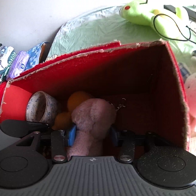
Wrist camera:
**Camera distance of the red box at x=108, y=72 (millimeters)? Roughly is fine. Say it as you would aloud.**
one hundred fifty-seven millimetres

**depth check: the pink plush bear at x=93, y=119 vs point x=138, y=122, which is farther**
point x=138, y=122

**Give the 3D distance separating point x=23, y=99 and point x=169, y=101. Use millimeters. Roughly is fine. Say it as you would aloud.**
two hundred ninety-three millimetres

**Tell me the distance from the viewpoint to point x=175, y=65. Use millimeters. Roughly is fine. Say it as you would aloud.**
seventy-eight millimetres

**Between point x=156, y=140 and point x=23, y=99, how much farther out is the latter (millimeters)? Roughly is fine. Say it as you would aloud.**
one hundred sixty millimetres

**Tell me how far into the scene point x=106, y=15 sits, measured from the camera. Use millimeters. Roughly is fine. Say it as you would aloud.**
three hundred sixty-one millimetres

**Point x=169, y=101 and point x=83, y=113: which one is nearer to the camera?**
point x=169, y=101

